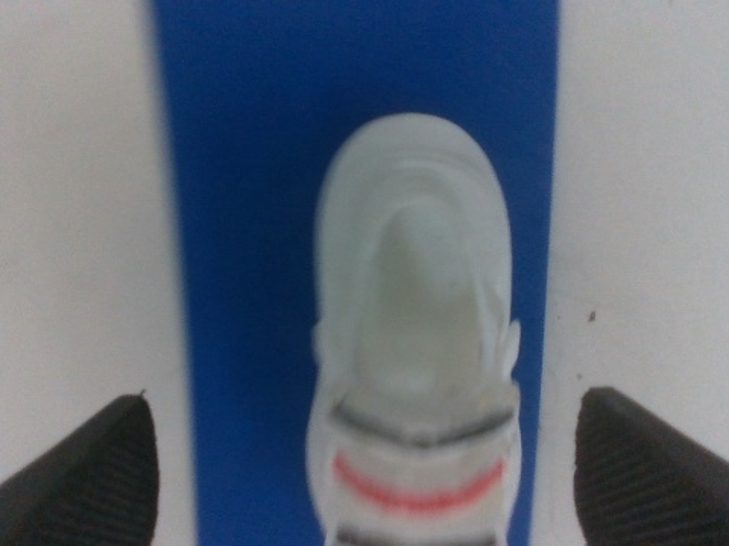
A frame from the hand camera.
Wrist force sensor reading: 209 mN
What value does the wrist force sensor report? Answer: The wrist force sensor reports 209 mN.
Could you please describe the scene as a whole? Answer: A blurry, pale object with a rounded end and dark and red stripes lies on a blue band. Whitish surfaces are visible on either side of the band. Two dark gripper fingers appear at the lower left and lower right edges.
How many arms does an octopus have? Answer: An octopus has eight arms.
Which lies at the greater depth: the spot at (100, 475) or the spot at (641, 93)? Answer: spot at (641, 93)
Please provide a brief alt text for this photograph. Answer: Blurry pale object with stripes on blue
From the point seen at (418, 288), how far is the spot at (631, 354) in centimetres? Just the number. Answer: 6.5
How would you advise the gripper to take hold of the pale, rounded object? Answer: Grip it gently from both sides.
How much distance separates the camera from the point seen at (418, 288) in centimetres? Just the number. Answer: 16.7
